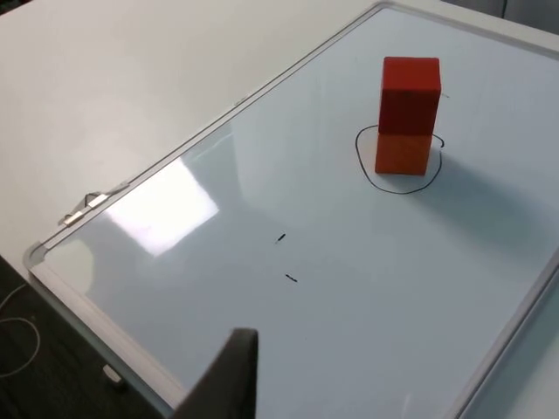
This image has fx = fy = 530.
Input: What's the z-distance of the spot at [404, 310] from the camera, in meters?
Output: about 0.434m
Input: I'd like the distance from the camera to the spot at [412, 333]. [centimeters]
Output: about 42.1cm
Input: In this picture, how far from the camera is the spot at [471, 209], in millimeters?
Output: about 498mm
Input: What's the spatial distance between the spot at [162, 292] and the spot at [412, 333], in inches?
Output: about 8.4in
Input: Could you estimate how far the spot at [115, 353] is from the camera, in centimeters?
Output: about 43.2cm
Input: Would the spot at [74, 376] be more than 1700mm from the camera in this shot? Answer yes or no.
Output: no
